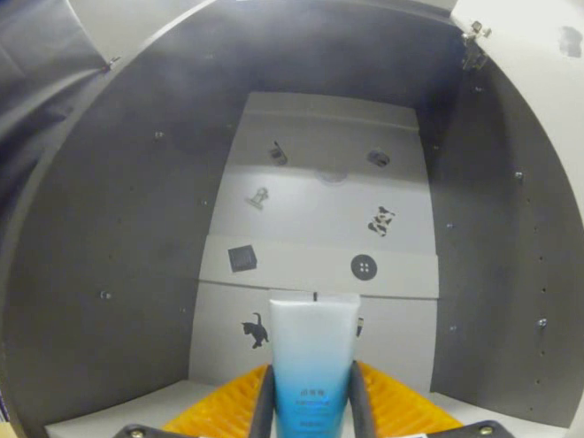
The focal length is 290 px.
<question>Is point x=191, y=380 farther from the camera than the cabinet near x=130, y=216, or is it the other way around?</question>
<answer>Point x=191, y=380.</answer>
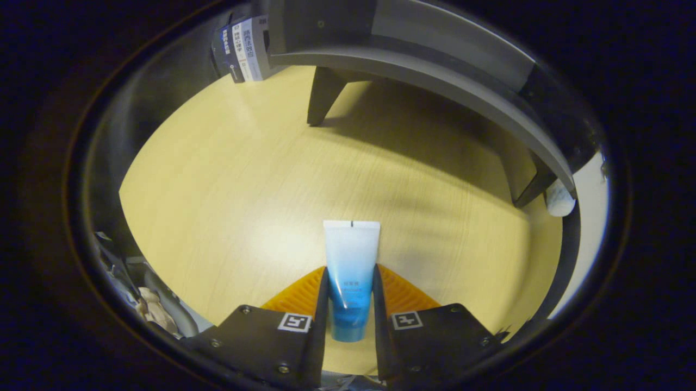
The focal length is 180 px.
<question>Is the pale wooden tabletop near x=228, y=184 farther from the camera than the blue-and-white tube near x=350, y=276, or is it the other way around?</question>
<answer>The pale wooden tabletop.</answer>
